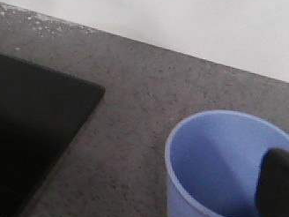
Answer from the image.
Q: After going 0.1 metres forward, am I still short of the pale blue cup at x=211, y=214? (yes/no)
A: No
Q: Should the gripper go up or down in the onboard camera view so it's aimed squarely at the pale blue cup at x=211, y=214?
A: Down
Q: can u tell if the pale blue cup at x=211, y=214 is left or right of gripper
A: Right
